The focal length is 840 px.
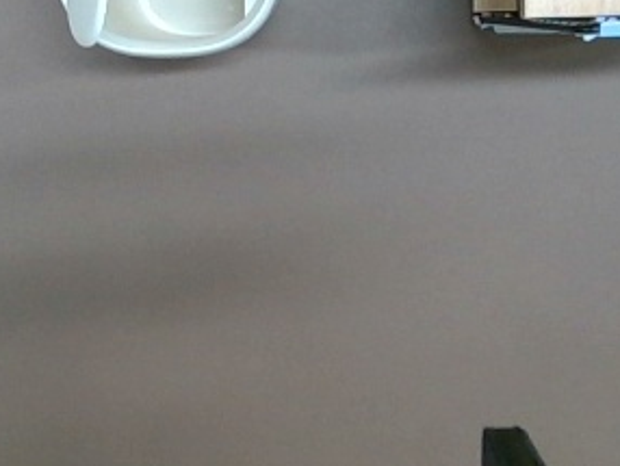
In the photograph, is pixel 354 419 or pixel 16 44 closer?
pixel 16 44

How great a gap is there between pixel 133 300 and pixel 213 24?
0.221 meters

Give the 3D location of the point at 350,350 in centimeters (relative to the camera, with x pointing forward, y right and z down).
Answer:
(66.1, 3.1, 8.9)

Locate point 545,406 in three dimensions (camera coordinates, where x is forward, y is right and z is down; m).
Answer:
(0.671, 0.183, 0.133)

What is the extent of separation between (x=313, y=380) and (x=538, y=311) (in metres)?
0.181

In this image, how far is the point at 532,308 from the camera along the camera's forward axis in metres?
0.651

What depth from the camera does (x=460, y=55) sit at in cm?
60.3

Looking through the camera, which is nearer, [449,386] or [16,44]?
[16,44]

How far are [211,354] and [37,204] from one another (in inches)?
6.94

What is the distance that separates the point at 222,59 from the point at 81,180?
14.2 centimetres

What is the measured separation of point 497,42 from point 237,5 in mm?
191

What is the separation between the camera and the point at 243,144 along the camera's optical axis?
2.037 feet

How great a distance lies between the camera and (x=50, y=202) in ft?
2.081

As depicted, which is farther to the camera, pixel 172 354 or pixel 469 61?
pixel 172 354

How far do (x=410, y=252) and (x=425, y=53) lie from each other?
0.151 meters

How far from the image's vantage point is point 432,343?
25.95 inches

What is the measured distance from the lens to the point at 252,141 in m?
0.621

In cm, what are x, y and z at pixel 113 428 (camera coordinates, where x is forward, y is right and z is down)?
(68.0, -15.6, 15.3)

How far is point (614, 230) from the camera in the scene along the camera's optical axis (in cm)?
63.5

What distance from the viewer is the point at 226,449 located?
0.683m

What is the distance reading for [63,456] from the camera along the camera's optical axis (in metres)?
0.686
